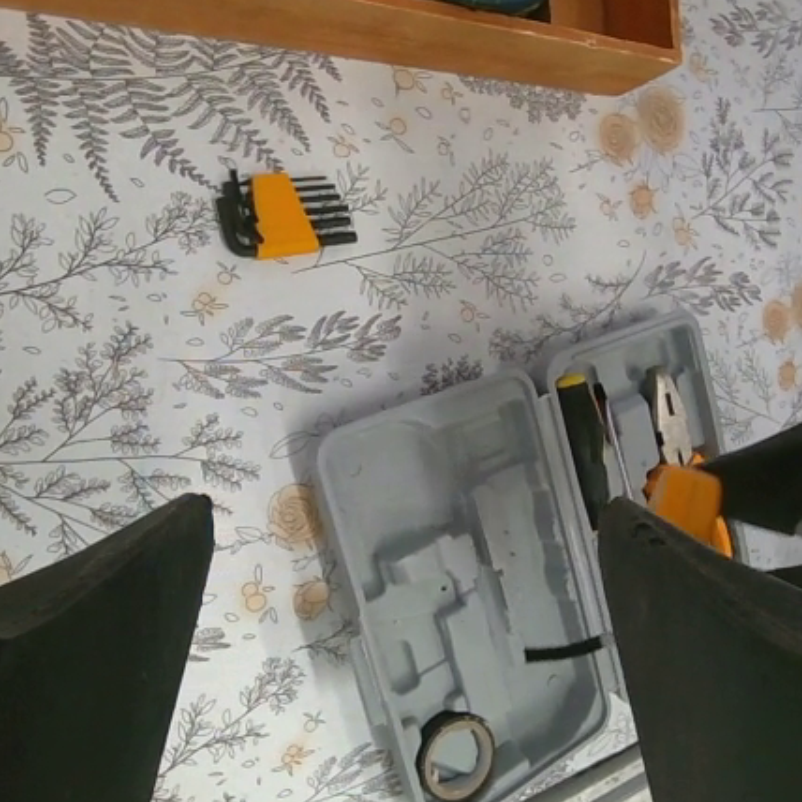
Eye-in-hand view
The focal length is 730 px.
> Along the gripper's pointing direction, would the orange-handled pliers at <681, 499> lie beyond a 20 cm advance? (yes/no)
no
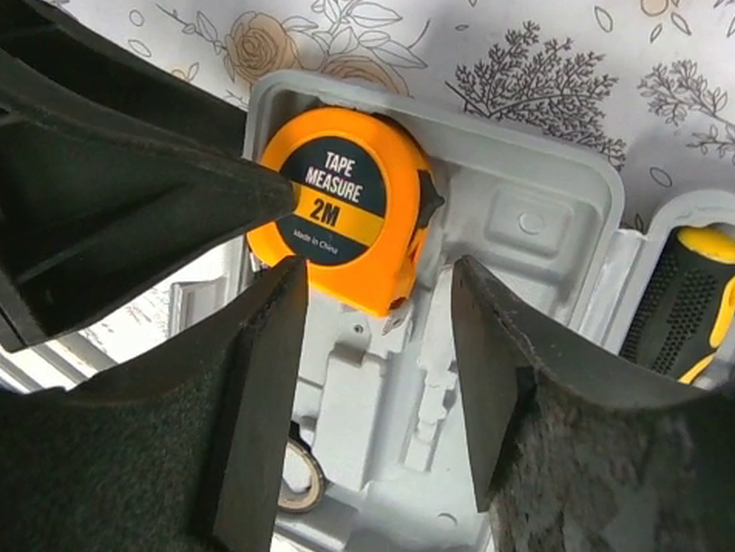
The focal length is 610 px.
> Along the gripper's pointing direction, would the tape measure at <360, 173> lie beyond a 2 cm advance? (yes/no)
yes
